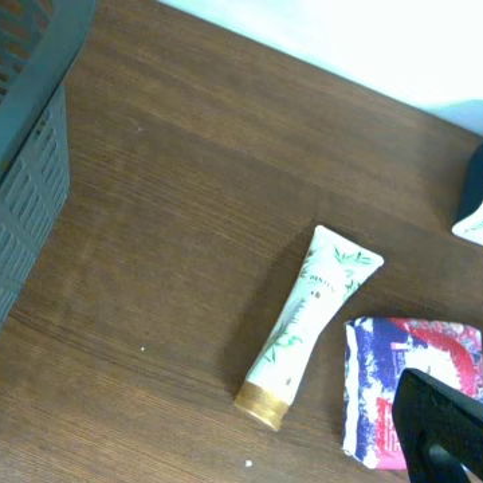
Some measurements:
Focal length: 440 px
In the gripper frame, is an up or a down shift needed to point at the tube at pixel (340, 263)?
down
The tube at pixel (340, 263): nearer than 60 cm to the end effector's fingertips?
yep
